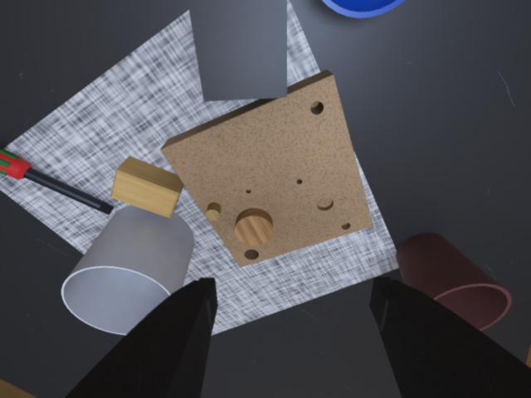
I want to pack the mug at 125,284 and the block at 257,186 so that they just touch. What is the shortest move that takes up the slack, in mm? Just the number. 32
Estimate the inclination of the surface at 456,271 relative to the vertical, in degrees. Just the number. 9
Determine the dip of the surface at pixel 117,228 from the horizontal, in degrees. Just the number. 90
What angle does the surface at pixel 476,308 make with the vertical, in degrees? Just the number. 9
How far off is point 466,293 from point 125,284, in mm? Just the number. 342
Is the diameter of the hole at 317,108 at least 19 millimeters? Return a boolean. false
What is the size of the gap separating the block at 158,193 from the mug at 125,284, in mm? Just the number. 13
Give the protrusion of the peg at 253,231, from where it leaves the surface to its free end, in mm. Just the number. 12
